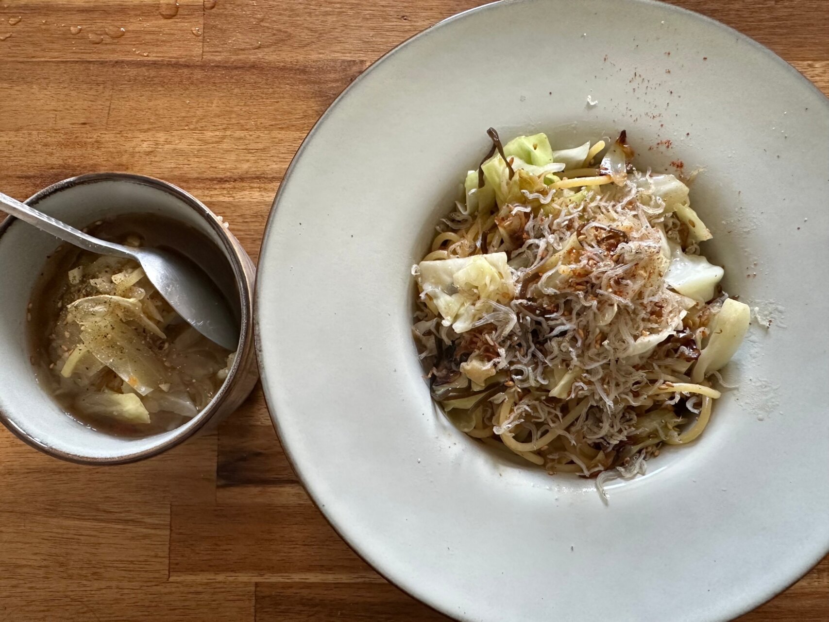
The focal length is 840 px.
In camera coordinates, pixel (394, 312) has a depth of 32.6cm.
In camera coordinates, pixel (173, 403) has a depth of 34.4cm.
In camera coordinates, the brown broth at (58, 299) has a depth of 34.9cm.
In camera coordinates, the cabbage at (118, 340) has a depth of 33.6cm.
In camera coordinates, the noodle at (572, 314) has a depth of 33.0cm.
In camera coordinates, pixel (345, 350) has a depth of 31.7cm.
